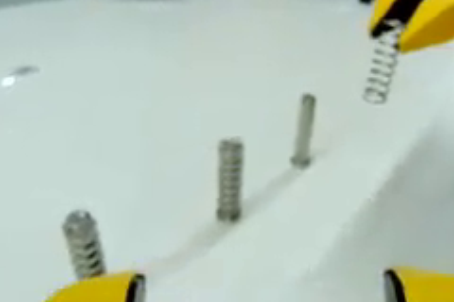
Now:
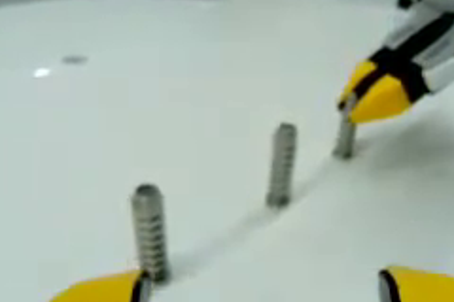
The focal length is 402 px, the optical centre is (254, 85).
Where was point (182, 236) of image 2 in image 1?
[133, 257]
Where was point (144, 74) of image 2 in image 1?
[97, 82]
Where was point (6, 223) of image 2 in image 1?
out of view
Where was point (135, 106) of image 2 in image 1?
[86, 117]
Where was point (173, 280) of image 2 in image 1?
out of view
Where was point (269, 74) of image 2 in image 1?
[226, 77]
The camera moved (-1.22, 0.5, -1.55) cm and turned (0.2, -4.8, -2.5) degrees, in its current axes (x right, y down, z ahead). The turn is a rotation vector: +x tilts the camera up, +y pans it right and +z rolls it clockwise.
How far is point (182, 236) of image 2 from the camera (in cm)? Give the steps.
Match in image 1: (133, 257)
Lens distortion: too large to triangulate
Depth ≈ 22.4 cm
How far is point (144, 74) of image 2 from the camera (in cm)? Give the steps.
Match in image 1: (97, 82)
Lens distortion: too large to triangulate
Depth ≈ 47.9 cm
